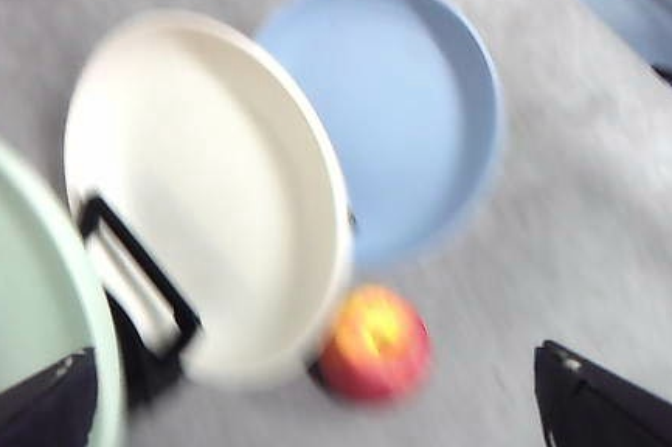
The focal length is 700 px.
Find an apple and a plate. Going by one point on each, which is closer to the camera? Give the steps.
Apple: pixel (376, 353), depth ≈ 44.4 cm
Plate: pixel (393, 69), depth ≈ 49.4 cm
Compare the depths: 44.4 < 49.4
Closer: apple
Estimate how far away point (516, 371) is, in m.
0.55
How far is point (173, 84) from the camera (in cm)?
39.7
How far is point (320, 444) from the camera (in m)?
0.46
